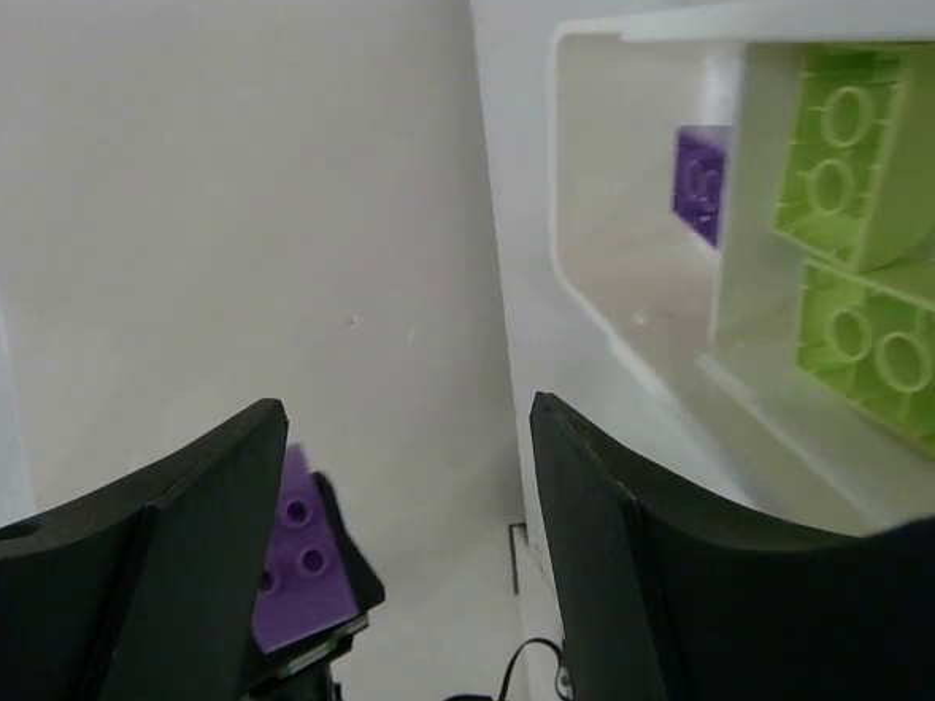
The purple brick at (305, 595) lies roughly 10.2 cm from the fingertips.
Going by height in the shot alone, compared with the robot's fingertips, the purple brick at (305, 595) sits lower.
